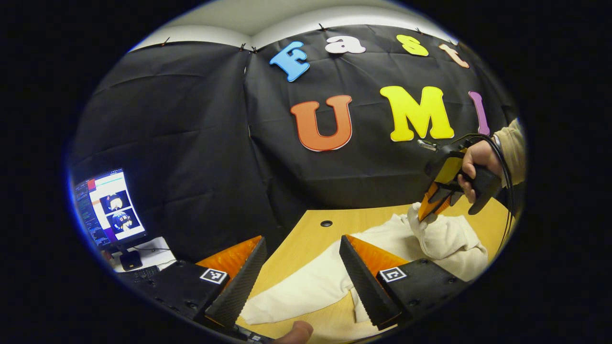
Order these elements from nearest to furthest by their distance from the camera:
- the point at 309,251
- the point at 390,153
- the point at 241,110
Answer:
the point at 309,251 < the point at 390,153 < the point at 241,110

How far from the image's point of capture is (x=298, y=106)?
0.72m

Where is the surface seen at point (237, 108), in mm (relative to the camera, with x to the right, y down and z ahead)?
(-386, -434, 740)

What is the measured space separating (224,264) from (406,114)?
0.75m

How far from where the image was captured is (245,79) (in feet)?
2.44

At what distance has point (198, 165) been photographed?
618 mm

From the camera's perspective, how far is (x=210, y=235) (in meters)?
0.65

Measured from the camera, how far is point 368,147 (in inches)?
24.45

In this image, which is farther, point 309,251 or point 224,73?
point 224,73

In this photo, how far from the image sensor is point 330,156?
2.317 ft

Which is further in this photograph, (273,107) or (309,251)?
(273,107)

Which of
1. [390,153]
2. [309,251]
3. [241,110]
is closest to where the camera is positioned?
[309,251]

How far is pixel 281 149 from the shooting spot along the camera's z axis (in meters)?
0.78

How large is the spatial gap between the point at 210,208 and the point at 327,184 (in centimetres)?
61.5

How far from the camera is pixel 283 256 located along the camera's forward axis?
16.99 inches

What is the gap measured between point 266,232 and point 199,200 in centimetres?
45.8

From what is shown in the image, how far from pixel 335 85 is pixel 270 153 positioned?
20.95 inches

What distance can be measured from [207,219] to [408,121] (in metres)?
1.09

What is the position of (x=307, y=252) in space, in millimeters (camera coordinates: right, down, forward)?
(6, 287, 436)

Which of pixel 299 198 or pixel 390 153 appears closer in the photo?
pixel 390 153

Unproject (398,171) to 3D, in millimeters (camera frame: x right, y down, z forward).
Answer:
(410, -16, 588)

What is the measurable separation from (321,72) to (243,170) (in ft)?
2.40

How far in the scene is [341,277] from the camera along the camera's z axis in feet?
0.97
